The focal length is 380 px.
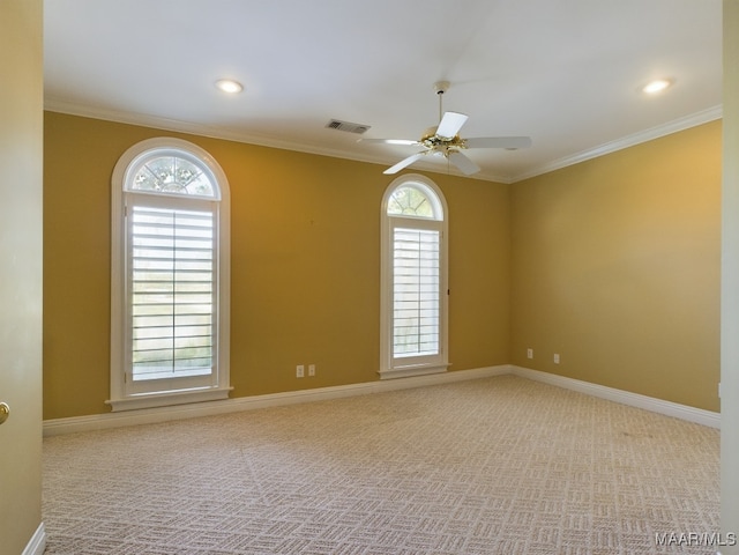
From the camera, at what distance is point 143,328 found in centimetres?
350

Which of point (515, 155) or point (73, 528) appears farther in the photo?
point (515, 155)

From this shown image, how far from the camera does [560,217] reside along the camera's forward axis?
4.87m

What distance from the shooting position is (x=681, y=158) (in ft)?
12.0

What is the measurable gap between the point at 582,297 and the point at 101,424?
5.27m

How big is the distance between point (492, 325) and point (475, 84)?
348 centimetres

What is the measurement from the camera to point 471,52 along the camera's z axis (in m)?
2.54

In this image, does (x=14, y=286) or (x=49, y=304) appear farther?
(x=49, y=304)

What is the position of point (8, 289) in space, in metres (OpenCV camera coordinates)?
(-1.49, 0.05, 1.56)

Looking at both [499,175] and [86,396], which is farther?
[499,175]

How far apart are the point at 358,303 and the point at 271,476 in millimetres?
2302

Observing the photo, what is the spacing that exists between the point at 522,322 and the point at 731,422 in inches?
149

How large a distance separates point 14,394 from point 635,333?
5018mm

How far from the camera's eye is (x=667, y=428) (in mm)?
3426

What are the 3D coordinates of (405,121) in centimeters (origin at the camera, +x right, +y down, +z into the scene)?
(35, -151, 367)

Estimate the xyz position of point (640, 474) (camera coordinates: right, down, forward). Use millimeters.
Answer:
(1872, 1361, 2605)

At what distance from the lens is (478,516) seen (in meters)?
2.15

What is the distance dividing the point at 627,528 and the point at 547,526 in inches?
16.6

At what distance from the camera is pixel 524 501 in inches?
90.6

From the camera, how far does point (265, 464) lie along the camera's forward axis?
277 cm

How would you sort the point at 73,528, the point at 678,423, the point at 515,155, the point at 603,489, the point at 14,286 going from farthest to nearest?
the point at 515,155 → the point at 678,423 → the point at 603,489 → the point at 73,528 → the point at 14,286

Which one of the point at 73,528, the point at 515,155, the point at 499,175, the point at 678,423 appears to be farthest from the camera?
the point at 499,175

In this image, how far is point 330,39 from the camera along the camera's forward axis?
7.93ft
